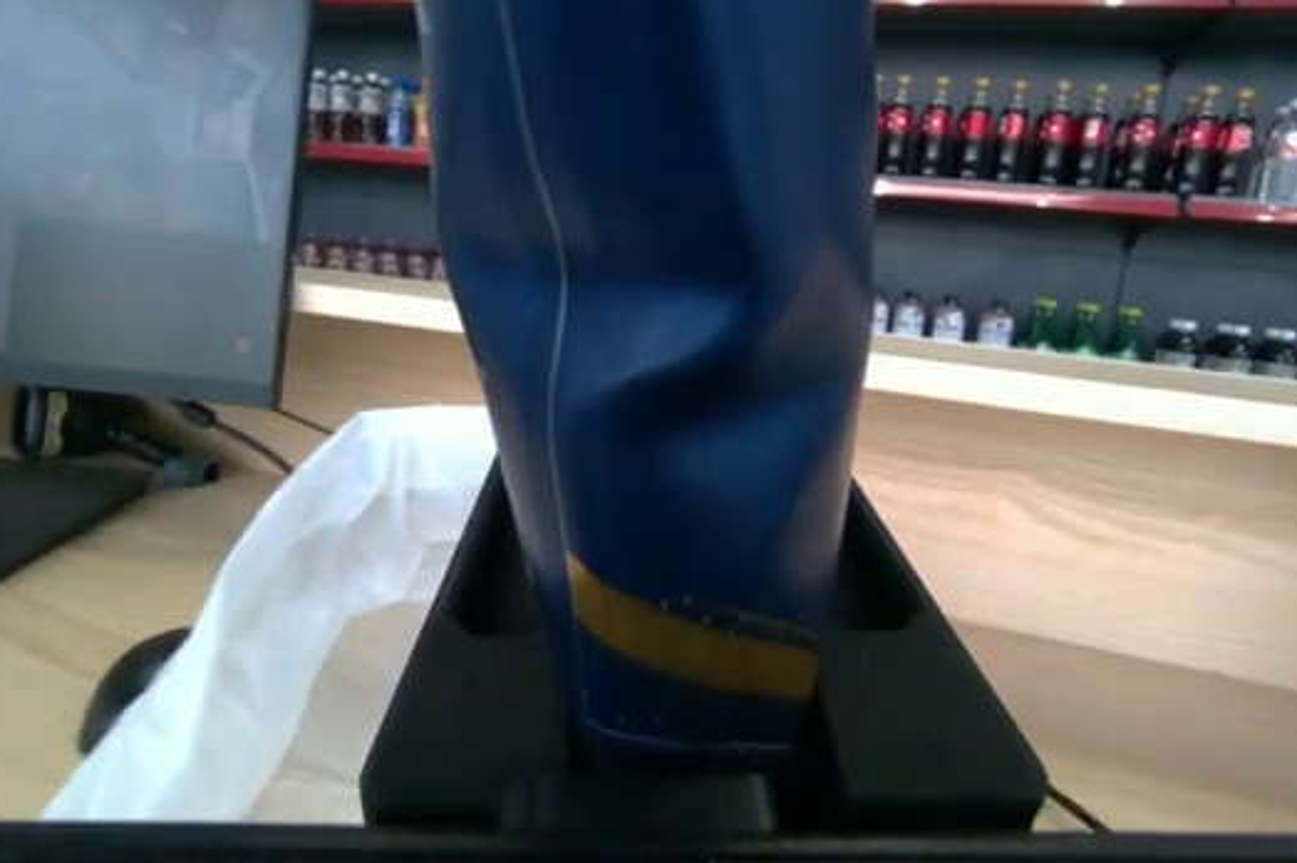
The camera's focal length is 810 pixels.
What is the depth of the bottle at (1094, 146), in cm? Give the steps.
True size ≈ 18.3 cm
Opposite edges: (1092, 187), (1098, 86)
Size in the image = √((1098 - 1092)² + (187 - 86)²) = 101 px
Depth = focal length · true size / size in the image = 810 · 18.3 / 101 = 146.8 cm
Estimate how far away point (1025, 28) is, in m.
1.523
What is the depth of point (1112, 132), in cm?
149.7
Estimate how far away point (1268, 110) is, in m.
1.470
